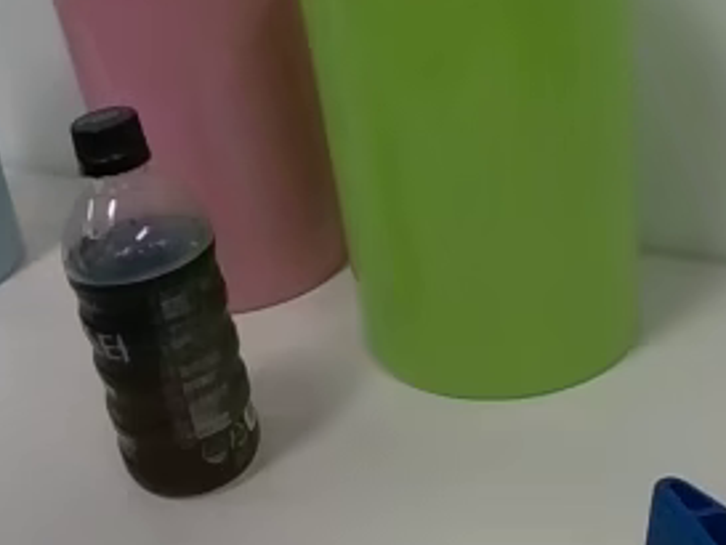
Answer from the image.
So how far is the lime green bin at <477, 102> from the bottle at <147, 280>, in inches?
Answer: Approximately 6.3 inches.
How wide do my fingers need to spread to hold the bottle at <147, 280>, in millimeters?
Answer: Around 64 millimeters across.
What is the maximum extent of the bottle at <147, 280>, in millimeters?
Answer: Around 183 millimeters long.
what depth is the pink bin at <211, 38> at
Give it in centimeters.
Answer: Looks like 57.9 centimeters.
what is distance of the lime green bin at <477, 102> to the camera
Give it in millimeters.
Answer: Its depth is about 453 millimeters.
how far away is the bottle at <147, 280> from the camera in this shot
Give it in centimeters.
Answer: I'd estimate 44.6 centimeters.
